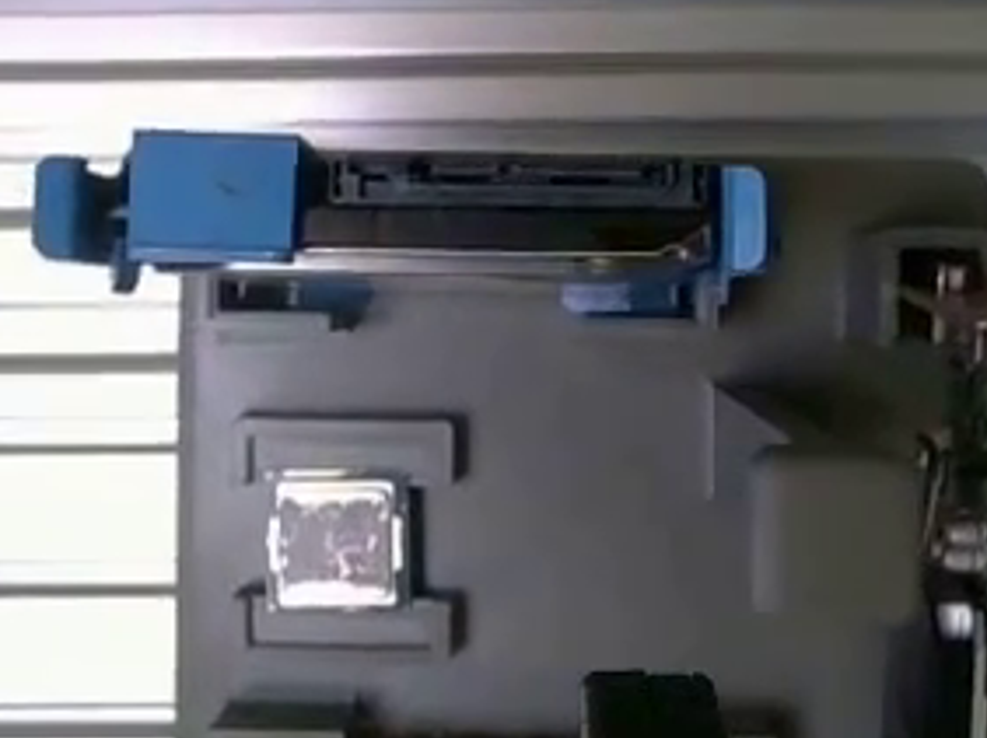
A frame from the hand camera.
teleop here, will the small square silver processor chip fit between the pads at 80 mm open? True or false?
True.
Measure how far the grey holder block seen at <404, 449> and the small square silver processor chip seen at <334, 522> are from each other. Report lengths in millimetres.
Straight-line distance, the grey holder block seen at <404, 449> to the small square silver processor chip seen at <334, 522>: 26 mm.
